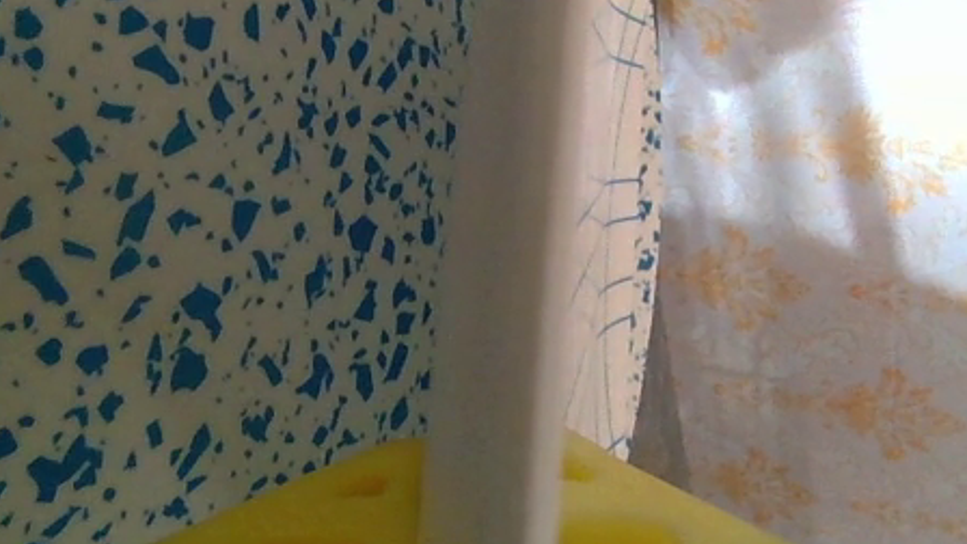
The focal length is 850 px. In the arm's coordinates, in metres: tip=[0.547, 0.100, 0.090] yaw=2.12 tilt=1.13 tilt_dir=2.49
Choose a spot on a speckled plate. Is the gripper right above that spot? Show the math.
Speckled plate: pixel (124, 48)
Where the gripper would land: (168, 404)
Gap right in the image ≈ -0.005 m
Gap up in the image ≈ 0.048 m
Image right, in the arm's axes = (cos(yaw), sin(yaw)) = (cos(2.12), sin(2.12)) = (-0.522, 0.853)
Image up, in the arm's axes = (-sin(yaw), cos(yaw)) = (-0.853, -0.522)
Move = gap right × image right + gap up × image up = -0.005 × (-0.522, 0.853) + 0.048 × (-0.853, -0.522) = (-0.038, -0.029) m
New position = tip + move = (0.547, 0.100) + (-0.038, -0.029) = (0.509, 0.071) m
Distance to move = √((-0.038)² + (-0.029)²) = 0.048 m
Lined up (within 0.02 m)? 0.048 ≥ 0.02, so no
